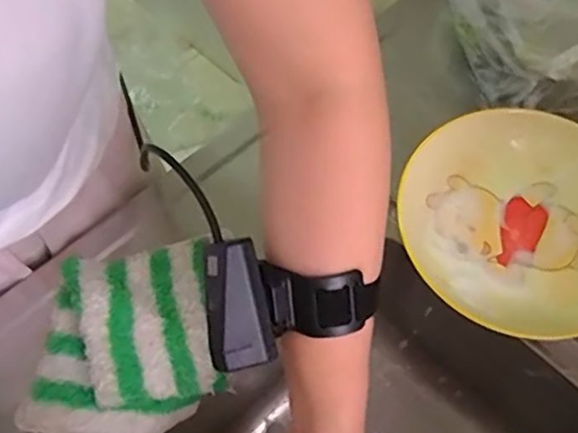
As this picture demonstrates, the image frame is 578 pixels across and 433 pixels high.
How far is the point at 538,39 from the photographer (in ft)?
1.68

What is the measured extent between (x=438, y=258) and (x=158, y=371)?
0.23m

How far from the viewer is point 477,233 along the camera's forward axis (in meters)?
0.51

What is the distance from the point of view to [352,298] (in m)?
0.35

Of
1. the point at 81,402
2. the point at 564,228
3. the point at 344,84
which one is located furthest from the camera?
the point at 564,228

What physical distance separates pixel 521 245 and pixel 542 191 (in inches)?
2.25

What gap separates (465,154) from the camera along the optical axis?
0.53m

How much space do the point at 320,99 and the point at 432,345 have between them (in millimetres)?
381

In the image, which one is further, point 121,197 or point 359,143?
point 121,197

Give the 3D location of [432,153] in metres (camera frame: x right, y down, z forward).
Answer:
(0.124, -0.054, 0.538)

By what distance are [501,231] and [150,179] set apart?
31.5 cm

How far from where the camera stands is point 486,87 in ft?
1.93

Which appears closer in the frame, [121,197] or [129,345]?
[129,345]

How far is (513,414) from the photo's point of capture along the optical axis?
0.59 metres

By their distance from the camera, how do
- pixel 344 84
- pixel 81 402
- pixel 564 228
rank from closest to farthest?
pixel 344 84 → pixel 81 402 → pixel 564 228

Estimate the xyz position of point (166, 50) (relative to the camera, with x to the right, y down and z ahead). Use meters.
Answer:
(-0.297, -0.406, 1.605)

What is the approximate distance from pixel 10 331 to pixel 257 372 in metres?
0.22

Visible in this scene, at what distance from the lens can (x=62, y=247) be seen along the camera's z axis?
53.8 cm

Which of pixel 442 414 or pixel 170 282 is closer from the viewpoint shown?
pixel 170 282

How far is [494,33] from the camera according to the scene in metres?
0.54

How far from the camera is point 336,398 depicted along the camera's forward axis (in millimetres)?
354

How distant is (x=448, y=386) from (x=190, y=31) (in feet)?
4.04

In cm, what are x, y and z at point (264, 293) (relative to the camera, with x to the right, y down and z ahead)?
(-1.3, 4.3, 34.7)
